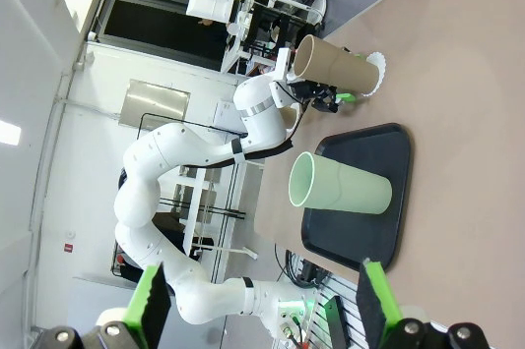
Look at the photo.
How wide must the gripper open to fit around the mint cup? 72 millimeters
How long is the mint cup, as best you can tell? 175 millimeters
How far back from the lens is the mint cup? 510 millimeters
